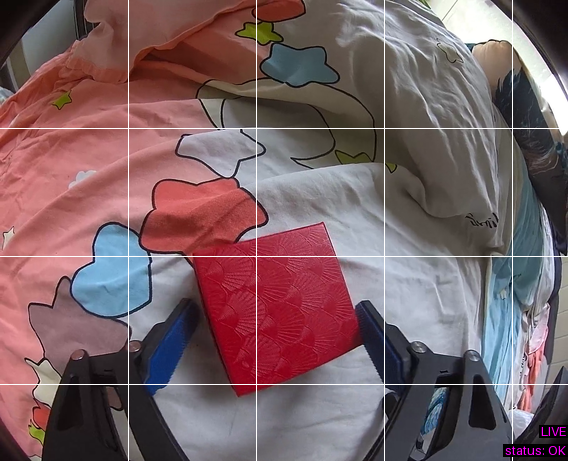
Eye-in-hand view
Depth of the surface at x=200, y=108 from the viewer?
Looks like 10.0 cm.
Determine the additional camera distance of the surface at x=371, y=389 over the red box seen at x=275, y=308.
About 2.5 cm.
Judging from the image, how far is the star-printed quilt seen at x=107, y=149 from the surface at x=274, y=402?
14.0 cm
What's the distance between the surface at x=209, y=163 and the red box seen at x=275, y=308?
About 7.3 cm, straight-line.
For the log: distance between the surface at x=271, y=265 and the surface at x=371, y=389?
That's roughly 8.3 cm.
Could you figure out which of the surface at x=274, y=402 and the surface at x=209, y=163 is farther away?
Farther: the surface at x=209, y=163
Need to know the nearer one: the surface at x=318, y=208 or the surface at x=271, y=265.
The surface at x=271, y=265, I think.
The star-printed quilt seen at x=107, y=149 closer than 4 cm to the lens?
No.
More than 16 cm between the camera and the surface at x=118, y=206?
No.
